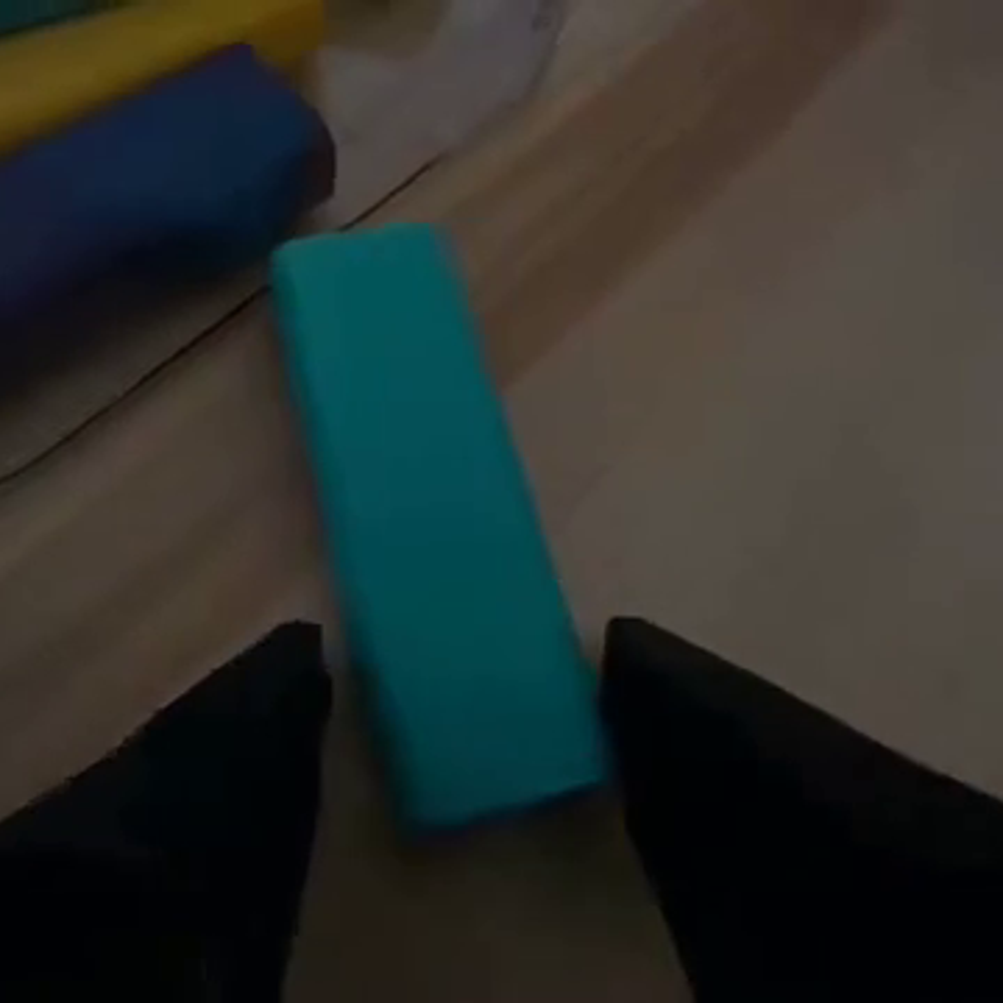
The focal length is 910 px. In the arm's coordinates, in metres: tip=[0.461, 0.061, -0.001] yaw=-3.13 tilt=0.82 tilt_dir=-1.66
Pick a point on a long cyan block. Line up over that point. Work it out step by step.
Long cyan block: at (427, 530)
Going straight down, the gripper lands at: (475, 667)
Gap right in the image ≈ -0.008 m
Gap up in the image ≈ 0.009 m
Image right, in the arm's axes = (cos(yaw), sin(yaw)) = (cos(-3.13), sin(-3.13)) = (-1.000, -0.012)
Image up, in the arm's axes = (-sin(yaw), cos(yaw)) = (0.012, -1.000)
Move = gap right × image right + gap up × image up = -0.008 × (-1.000, -0.012) + 0.009 × (0.012, -1.000) = (0.008, -0.009) m
Target = tip + move = (0.461, 0.061) + (0.008, -0.009) = (0.469, 0.052) m
Distance to move = √(0.008² + (-0.009)²) = 0.012 m
Lined up already (within 0.02 m)? 0.012 < 0.02, so yes
